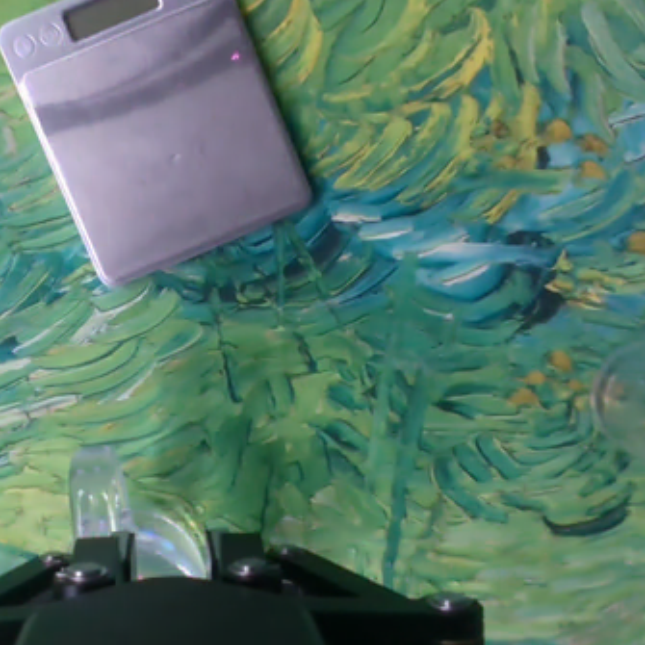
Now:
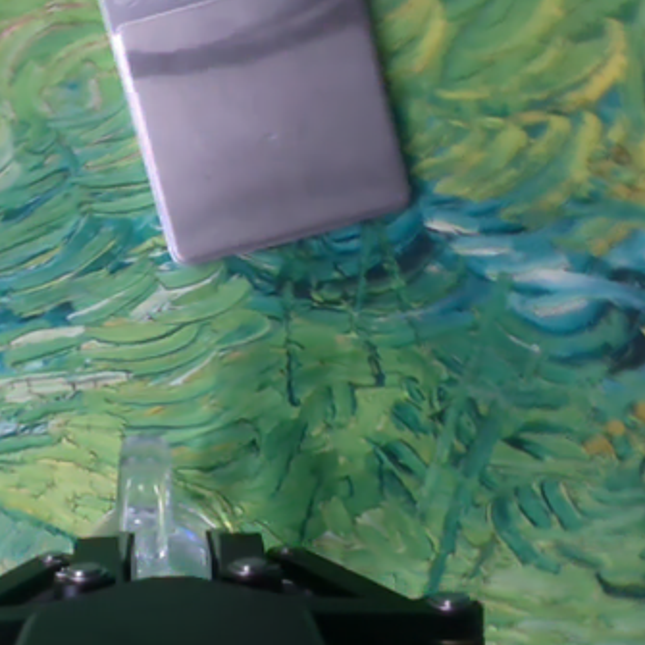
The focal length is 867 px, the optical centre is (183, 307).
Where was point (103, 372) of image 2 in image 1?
[53, 398]
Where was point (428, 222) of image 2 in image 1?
[334, 215]
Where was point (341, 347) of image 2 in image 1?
[271, 341]
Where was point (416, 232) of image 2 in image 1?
[324, 225]
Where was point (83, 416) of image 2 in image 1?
[41, 442]
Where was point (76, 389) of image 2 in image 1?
[30, 418]
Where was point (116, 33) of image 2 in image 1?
[21, 82]
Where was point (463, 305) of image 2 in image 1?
[376, 286]
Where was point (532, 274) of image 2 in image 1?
[435, 249]
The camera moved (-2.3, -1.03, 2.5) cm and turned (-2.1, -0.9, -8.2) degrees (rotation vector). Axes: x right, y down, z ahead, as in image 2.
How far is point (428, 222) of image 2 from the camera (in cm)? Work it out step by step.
In image 1: (334, 215)
Lens distortion: small
With the camera's turn undone = (334, 215) rotated by (2.1, 0.9, 8.2) degrees = (363, 206)
Disparity in x = 363 - 428 = -65 px
Pixels from centre = 363 - 183 = 180 px
Depth = (focal length * move right - pixels from centre * move ahead) / disparity = (867 * (-2.3) - 180 * 2.5) / (-65) = (-1994.1 - 450) / (-65) = -2444.1 / (-65) = 37.6 cm
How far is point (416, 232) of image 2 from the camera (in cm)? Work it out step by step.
In image 1: (324, 225)
Lens distortion: small
With the camera's turn undone = (324, 225) rotated by (2.1, 0.9, 8.2) degrees = (351, 215)
Disparity in x = 351 - 416 = -65 px
Pixels from centre = 351 - 183 = 168 px
Depth = (focal length * move right - pixels from centre * move ahead) / disparity = (867 * (-2.3) - 168 * 2.5) / (-65) = (-1994.1 - 420) / (-65) = -2414.1 / (-65) = 37.1 cm
